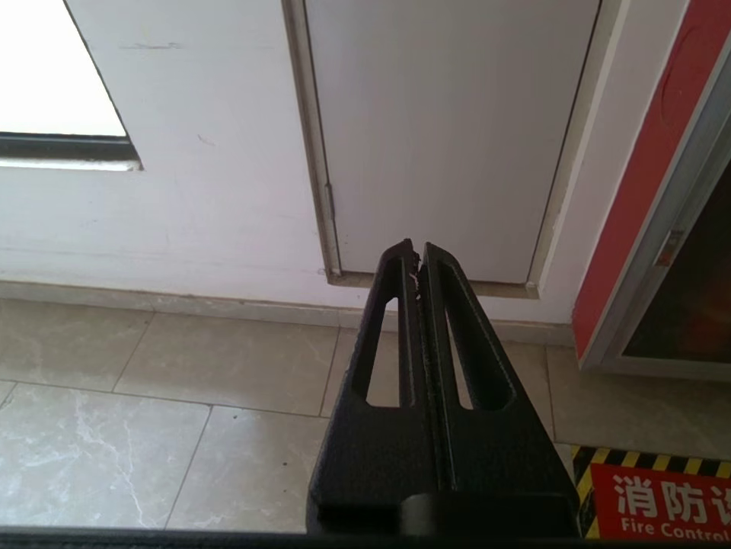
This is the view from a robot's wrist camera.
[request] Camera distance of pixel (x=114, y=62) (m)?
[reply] Depth: 0.982 m.
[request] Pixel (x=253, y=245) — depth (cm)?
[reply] Close to 131.1 cm.
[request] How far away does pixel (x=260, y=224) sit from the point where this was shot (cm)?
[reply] Its depth is about 125.1 cm.
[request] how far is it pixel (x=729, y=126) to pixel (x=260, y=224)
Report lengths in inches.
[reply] I'd say 38.0 in.
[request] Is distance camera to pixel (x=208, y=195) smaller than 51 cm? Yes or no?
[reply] No
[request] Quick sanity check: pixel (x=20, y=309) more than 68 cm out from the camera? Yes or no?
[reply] Yes
